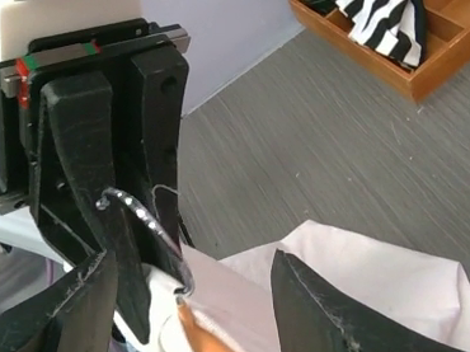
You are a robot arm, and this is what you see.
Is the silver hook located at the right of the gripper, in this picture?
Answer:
no
